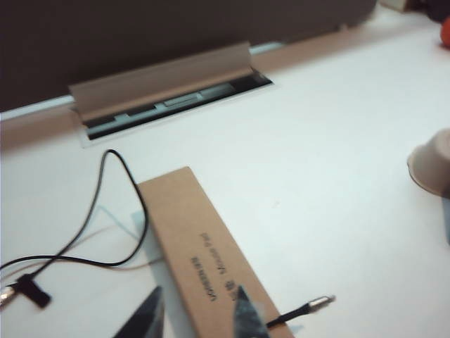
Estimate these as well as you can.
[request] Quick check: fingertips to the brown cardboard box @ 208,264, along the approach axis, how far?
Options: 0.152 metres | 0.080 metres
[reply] 0.152 metres
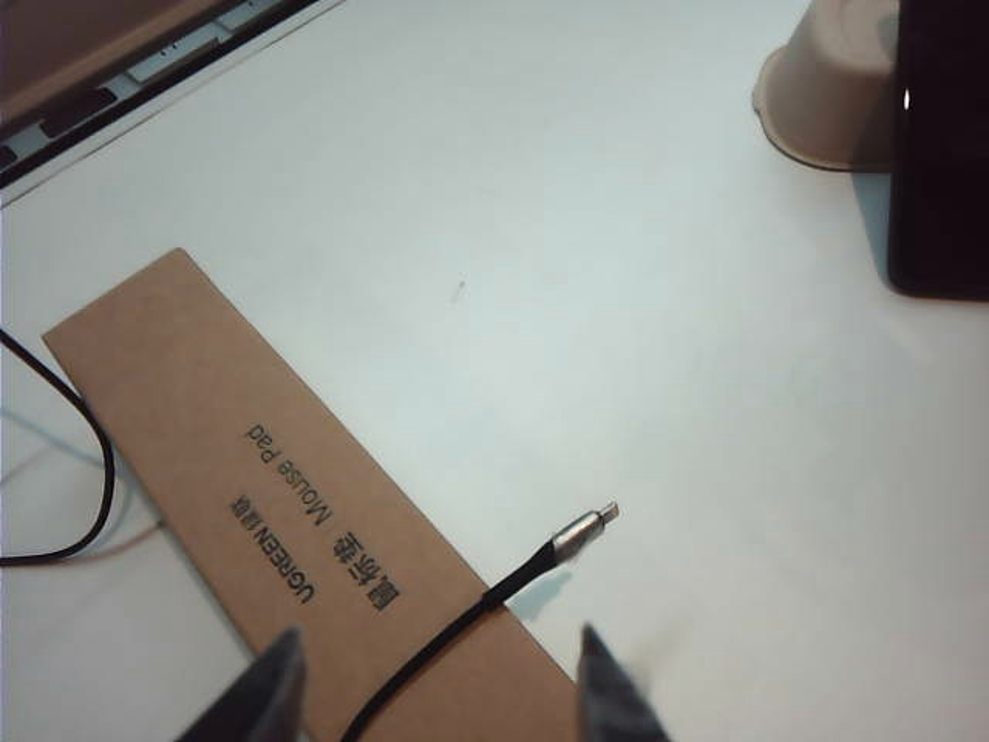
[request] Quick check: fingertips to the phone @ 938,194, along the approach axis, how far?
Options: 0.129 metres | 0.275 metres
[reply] 0.275 metres
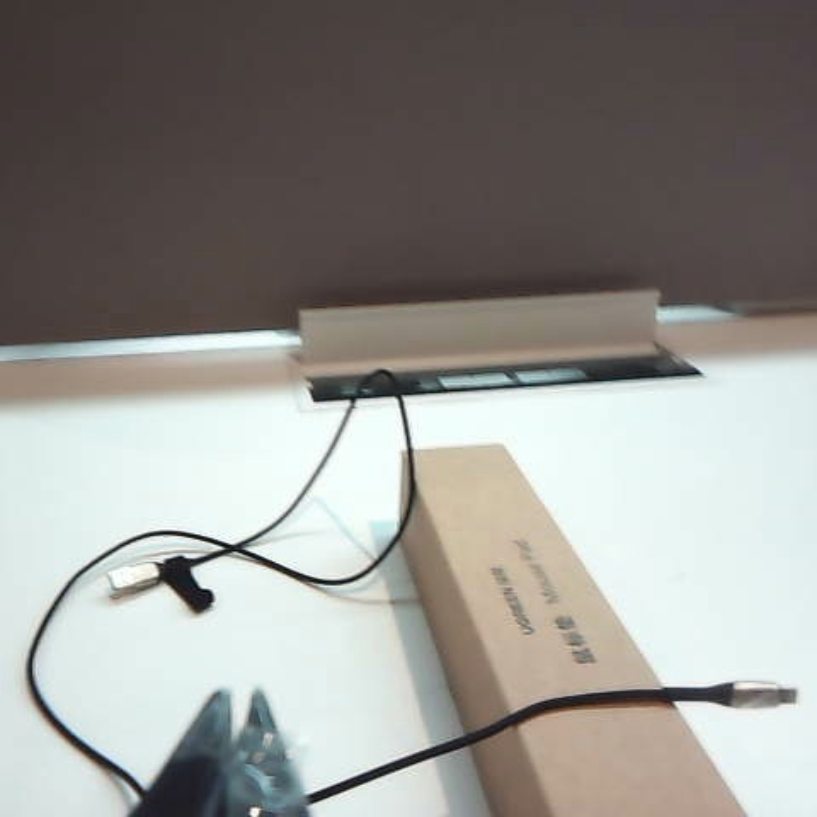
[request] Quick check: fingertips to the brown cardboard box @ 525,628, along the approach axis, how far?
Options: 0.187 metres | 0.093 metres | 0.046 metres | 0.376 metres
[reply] 0.187 metres
